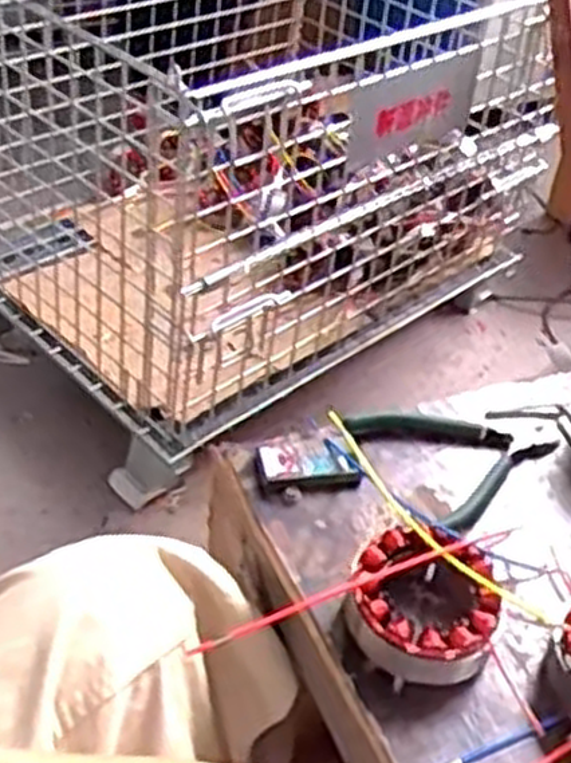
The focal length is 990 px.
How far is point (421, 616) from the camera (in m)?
0.54
